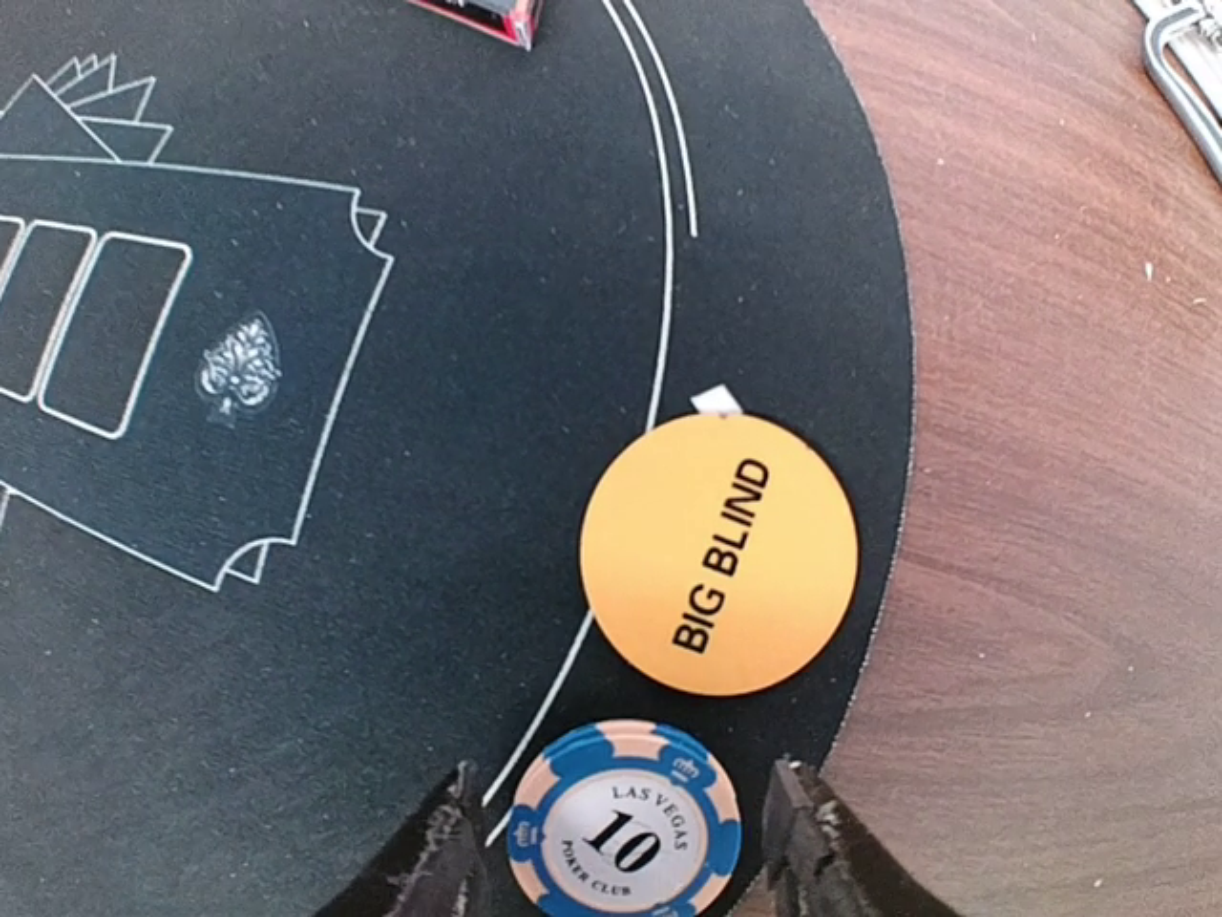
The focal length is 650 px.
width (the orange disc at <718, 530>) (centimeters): 5
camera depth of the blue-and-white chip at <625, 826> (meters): 0.10
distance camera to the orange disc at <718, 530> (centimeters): 11
